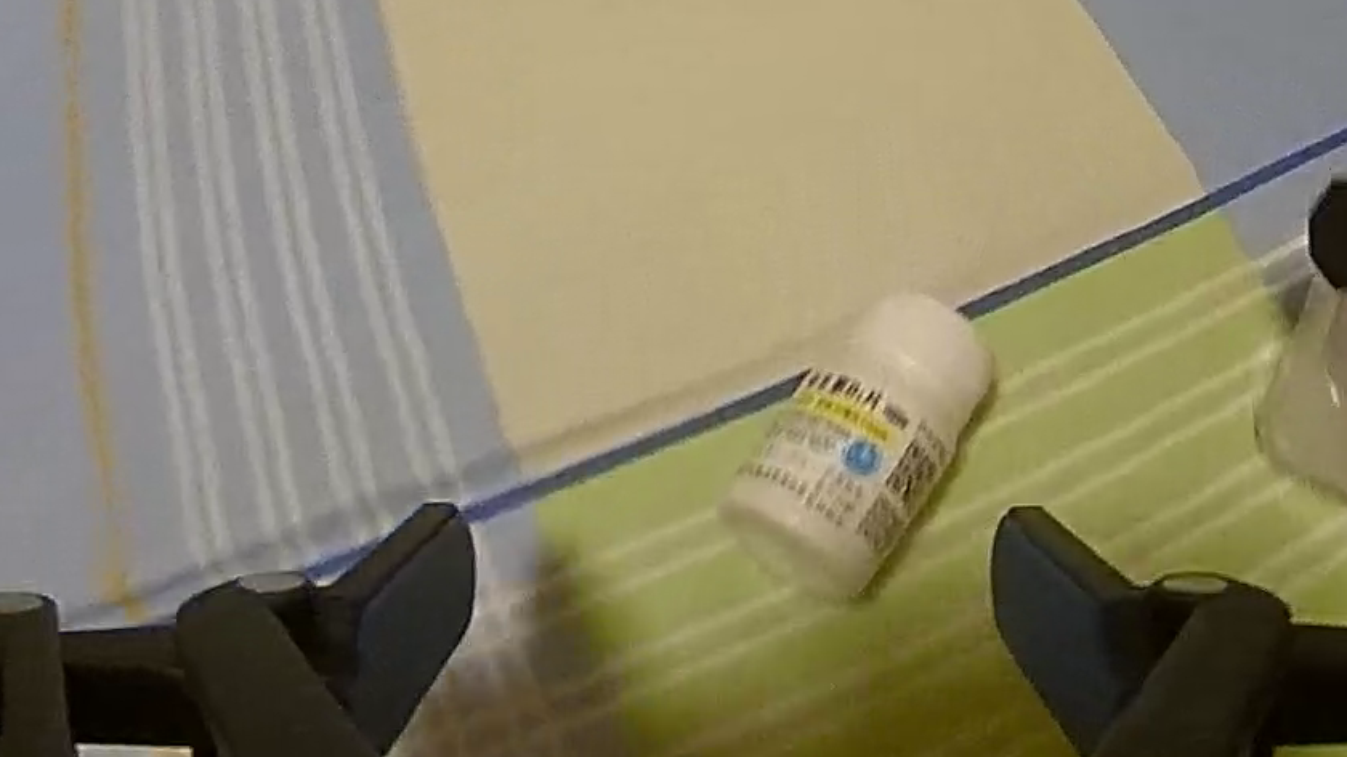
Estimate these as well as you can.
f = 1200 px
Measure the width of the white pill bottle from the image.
roughly 2.7 centimetres

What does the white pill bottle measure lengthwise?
roughly 5.1 centimetres

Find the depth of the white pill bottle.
roughly 17.9 centimetres

